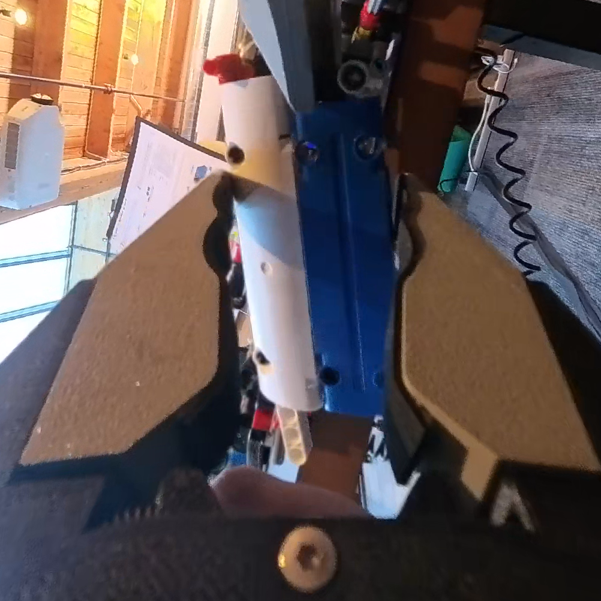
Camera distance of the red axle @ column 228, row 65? Roughly 0.12 metres
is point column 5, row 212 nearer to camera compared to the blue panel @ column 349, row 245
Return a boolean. False
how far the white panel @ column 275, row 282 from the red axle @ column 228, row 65 Roughly 0.06 metres
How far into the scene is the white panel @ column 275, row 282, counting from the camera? Roughly 0.13 metres
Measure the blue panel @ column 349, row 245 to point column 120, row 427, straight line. Roughly 0.07 metres
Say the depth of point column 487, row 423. Roughly 0.07 metres
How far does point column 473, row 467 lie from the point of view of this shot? Roughly 0.07 metres
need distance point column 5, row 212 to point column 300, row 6 Roughly 4.22 metres
